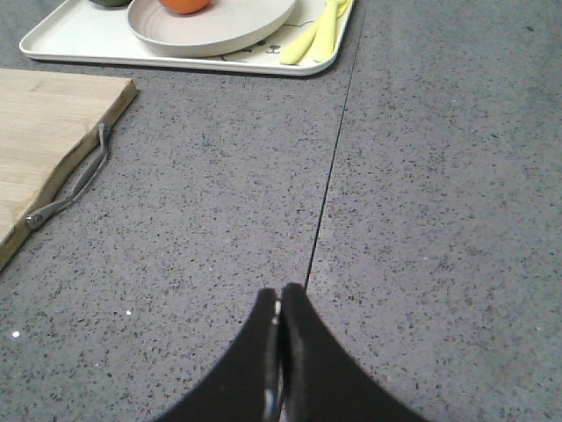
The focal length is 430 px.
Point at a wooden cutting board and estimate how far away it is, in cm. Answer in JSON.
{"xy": [51, 112], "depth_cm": 41.1}
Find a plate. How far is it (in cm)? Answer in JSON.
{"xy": [229, 25], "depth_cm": 51.0}
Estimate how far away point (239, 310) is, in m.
0.28
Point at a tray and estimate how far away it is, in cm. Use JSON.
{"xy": [82, 31], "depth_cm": 54.1}
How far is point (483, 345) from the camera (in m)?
0.24
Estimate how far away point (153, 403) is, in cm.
24.5
